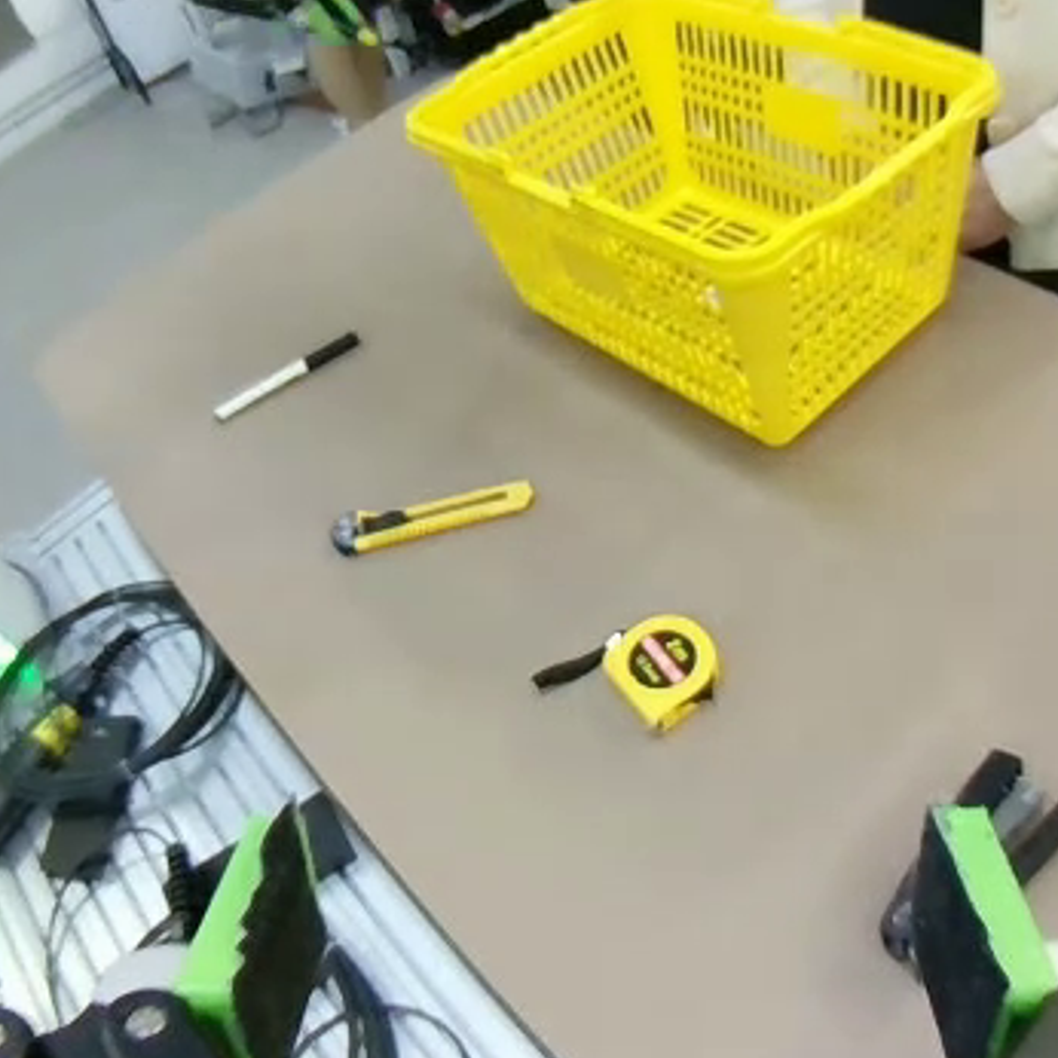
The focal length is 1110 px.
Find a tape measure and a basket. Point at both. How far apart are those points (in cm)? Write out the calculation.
Tape measure: pixel (658, 662), depth ≈ 61.8 cm
Basket: pixel (707, 178), depth ≈ 91.6 cm
Difference across the image ≈ 36.5 cm
Depth difference = 91.6 − 61.8 = 29.8 cm
Distance = √(difference across the image² + depth difference²) = √(36.5² + 29.8²) = 47.1 cm
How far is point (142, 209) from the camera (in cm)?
316.6
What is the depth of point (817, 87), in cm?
75.8
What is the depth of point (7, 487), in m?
2.41
